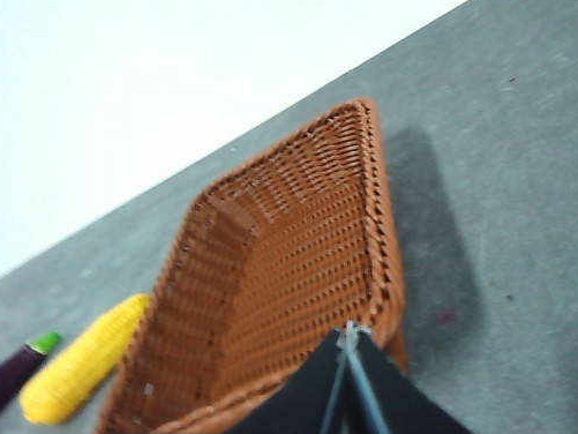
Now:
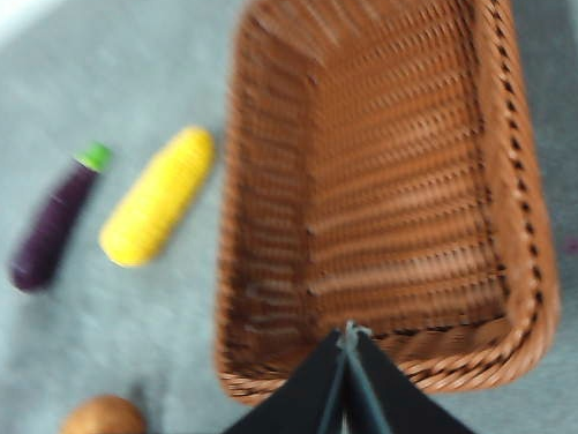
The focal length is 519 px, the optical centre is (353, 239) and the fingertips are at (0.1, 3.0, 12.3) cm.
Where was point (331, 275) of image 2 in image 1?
[235, 384]
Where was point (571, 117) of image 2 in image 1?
[441, 234]
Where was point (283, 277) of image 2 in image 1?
[187, 388]
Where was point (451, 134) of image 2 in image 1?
[350, 256]
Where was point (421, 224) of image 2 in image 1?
[320, 323]
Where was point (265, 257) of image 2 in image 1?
[173, 367]
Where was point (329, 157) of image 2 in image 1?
[251, 293]
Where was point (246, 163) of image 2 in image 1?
[173, 289]
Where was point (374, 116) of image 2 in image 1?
[292, 258]
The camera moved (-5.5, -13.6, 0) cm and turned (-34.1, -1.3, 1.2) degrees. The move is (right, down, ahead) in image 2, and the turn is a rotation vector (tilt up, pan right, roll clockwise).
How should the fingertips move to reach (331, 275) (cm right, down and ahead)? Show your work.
Same point in image 1: (235, 384)
Lens distortion: small
Without the rotation = (235, 384) rotated by (34.1, 1.3, -1.2) degrees = (246, 68)
Parallax in y = 68 - 275 = -207 px
Pixels from centre = 68 - 239 = -171 px
Depth = (focal length × move down - pixels from centre × move ahead) / parallax = (519 × (-13.6) - (-171) × 0) / (-207) = (-7058.4 - 0) / (-207) = -7058.4 / (-207) = 34.1 cm
Right of the camera = (x - centre x) × depth / focal length = (331 - 353) × 34.1 / 519 = -1.4 cm
Down from the camera = (y - centre y) × depth / focal length = (275 - 239) × 34.1 / 519 = 2.4 cm
From the fingertips = (right, down, depth) - fingertips = (-1.4, 2.4, 34.1) - (0.1, 3.0, 12.3) = (-1.5, -0.6, 21.8) cm
Between the fingers? no
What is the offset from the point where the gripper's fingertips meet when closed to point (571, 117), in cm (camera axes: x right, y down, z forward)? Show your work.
Same point in image 1: (441, 234)
Lens distortion: small
Without the rotation = (441, 234) rotated by (34.1, 1.3, -1.2) degrees = (470, -123)
Parallax in y = -123 - 117 = -240 px
Pixels from centre = -123 - 239 = -362 px
Depth = (focal length × move down - pixels from centre × move ahead) / parallax = (519 × (-13.6) - (-362) × 0) / (-240) = (-7058.4 - 0) / (-240) = -7058.4 / (-240) = 29.4 cm
Right of the camera = (x - centre x) × depth / focal length = (571 - 353) × 29.4 / 519 = 12.3 cm
Down from the camera = (y - centre y) × depth / focal length = (117 - 239) × 29.4 / 519 = -6.9 cm
From the fingertips = (right, down, depth) - fingertips = (12.3, -6.9, 29.4) - (0.1, 3.0, 12.3) = (12.2, -9.9, 17.1) cm
Between the fingers? no
